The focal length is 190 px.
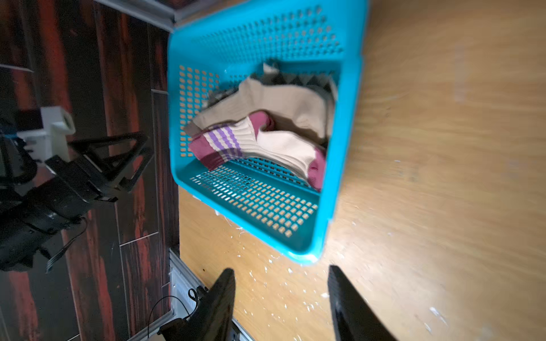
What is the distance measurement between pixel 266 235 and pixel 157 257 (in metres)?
0.664

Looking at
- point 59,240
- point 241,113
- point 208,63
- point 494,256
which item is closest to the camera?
point 494,256

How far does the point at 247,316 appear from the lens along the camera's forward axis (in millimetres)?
464

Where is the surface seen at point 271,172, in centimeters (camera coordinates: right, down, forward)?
(-0.7, 0.5, 34.9)

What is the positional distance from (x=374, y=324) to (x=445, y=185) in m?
0.213

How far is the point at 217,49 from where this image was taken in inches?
12.81

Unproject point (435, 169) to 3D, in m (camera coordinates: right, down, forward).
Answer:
(0.177, 0.001, 0.211)

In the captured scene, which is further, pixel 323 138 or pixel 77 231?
pixel 77 231

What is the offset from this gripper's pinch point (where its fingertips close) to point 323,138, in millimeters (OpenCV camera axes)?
(62, -88, 154)

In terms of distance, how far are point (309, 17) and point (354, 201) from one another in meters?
0.217

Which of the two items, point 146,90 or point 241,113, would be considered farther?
point 146,90

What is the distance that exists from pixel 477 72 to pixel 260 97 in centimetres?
25.0

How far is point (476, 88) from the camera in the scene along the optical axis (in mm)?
185

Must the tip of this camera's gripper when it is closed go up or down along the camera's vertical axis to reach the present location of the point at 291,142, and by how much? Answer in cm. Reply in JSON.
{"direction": "up", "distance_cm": 8.6}

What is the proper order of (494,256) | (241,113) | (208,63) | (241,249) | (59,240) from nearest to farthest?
1. (494,256)
2. (241,113)
3. (208,63)
4. (241,249)
5. (59,240)

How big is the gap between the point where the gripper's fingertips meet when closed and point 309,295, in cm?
29.7

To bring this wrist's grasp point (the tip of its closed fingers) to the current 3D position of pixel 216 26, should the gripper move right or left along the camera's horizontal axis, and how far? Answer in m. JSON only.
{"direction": "left", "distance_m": 0.082}

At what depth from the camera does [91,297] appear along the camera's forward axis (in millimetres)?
575

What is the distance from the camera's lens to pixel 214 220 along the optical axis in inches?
19.85

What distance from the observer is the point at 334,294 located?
0.261ft

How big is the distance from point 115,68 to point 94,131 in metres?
0.162

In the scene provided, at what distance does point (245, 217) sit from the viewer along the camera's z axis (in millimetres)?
269

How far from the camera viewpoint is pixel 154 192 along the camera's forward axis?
25.01 inches

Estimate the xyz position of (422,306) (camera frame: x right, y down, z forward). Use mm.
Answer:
(180, 156, 233)

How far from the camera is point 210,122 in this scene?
376mm

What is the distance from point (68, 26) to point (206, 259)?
61.3cm

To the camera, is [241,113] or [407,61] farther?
[241,113]
